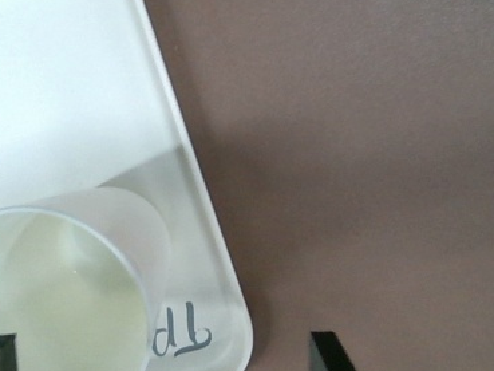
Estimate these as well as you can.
[request] What translation, sideways and vertical only, points the jaws at the tray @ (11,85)? Measure in cm.
[reply] 7.6 centimeters left and 8.3 centimeters up should do it.
[request] Sideways, where's the cup @ (64,272) compared to the fingertips? Measure in cm.
[reply] For the cup @ (64,272): 5.1 centimeters left.
[request] Looking down the gripper's axis, how far ahead of the tips is the tray? Measure in cm.
[reply] Approx. 9.2 centimeters.
